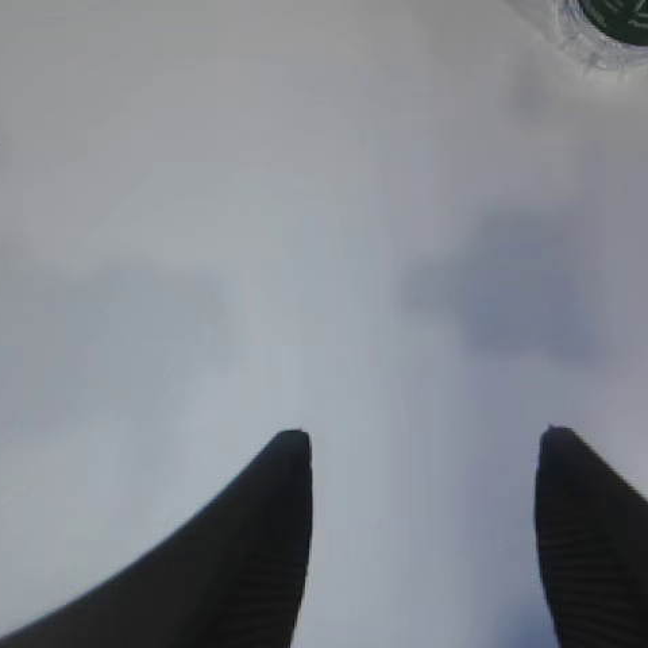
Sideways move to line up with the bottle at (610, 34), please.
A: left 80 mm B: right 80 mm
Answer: B
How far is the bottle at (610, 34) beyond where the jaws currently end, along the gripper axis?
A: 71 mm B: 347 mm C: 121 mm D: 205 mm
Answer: D
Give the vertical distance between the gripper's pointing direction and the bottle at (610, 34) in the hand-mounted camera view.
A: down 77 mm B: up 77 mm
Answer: B
